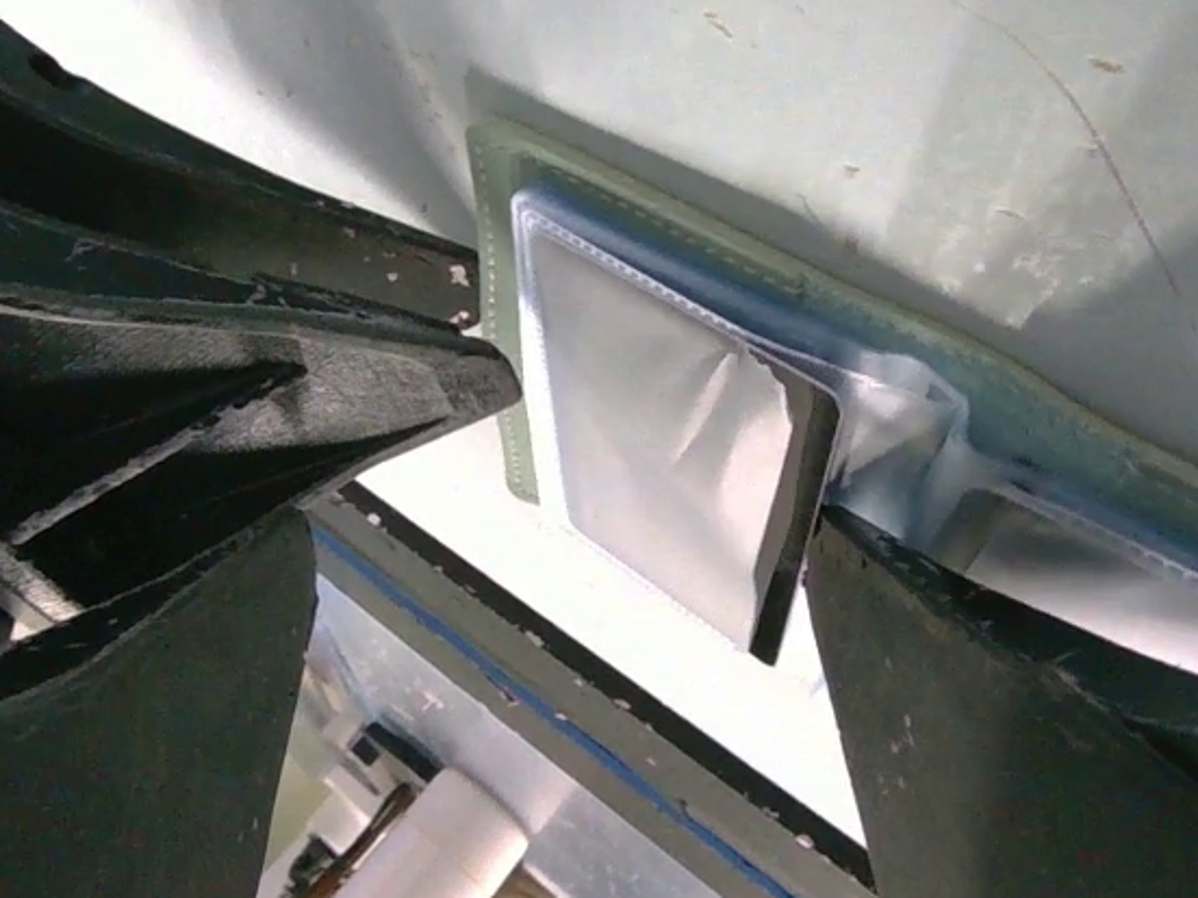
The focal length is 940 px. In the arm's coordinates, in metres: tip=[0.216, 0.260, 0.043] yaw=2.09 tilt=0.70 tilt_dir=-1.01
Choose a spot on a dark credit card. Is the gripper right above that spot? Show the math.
Dark credit card: pixel (797, 515)
Where the gripper would land: (645, 434)
Gap right in the picture ≈ 0.029 m
Gap up in the picture ≈ 0.004 m
Picture right, in the arm's axes = (cos(yaw), sin(yaw)) = (cos(2.09), sin(2.09)) = (-0.496, 0.868)
Picture up, in the arm's axes = (-sin(yaw), cos(yaw)) = (-0.868, -0.496)
Move = gap right × picture right + gap up × picture up = 0.029 × (-0.496, 0.868) + 0.004 × (-0.868, -0.496) = (-0.018, 0.023) m
New position = tip + move = (0.216, 0.260) + (-0.018, 0.023) = (0.198, 0.283) m
Length of the move = √((-0.018)² + 0.023²) = 0.029 m
Lined up (within 0.02 m)? 0.029 ≥ 0.02, so no
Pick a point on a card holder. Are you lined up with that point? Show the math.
Card holder: pixel (982, 411)
Where the gripper would land: (645, 434)
Gap right in the picture ≈ 0.045 m
Gap up in the picture ≈ 0.038 m
Picture right, in the arm's axes = (cos(yaw), sin(yaw)) = (cos(2.09), sin(2.09)) = (-0.496, 0.868)
Picture up, in the arm's axes = (-sin(yaw), cos(yaw)) = (-0.868, -0.496)
Move = gap right × picture right + gap up × picture up = 0.045 × (-0.496, 0.868) + 0.038 × (-0.868, -0.496) = (-0.055, 0.020) m
New position = tip + move = (0.216, 0.260) + (-0.055, 0.020) = (0.161, 0.280) m
Length of the move = √((-0.055)² + 0.020²) = 0.059 m
Lined up (within 0.02 m)? 0.059 ≥ 0.02, so no
